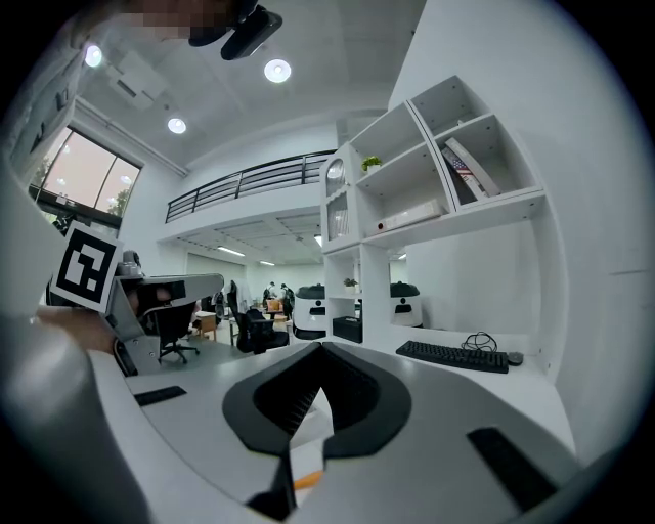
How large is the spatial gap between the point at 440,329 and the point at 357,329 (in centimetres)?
97.2

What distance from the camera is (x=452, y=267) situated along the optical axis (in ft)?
3.23

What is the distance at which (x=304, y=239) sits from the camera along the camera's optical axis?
4.32 meters

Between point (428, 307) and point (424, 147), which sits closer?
point (424, 147)

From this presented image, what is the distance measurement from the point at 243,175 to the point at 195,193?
5.420 ft

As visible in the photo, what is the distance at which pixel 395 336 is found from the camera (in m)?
0.76

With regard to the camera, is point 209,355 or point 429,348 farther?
point 209,355

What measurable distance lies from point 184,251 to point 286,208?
437.6 cm

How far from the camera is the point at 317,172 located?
273.1 cm

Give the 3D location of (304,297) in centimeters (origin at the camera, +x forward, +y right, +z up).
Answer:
(146.9, -19.5, -25.2)

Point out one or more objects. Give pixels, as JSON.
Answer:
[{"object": "orange screwdriver handle", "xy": [307, 479]}]

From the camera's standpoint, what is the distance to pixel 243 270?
18.649ft

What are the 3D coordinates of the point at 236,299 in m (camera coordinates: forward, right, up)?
(1.630, -1.007, -0.324)

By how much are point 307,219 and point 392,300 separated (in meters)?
2.74

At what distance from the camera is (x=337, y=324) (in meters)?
0.87

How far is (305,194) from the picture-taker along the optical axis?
2.53 meters

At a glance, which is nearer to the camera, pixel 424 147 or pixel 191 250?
pixel 424 147

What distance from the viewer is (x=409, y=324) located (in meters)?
1.30
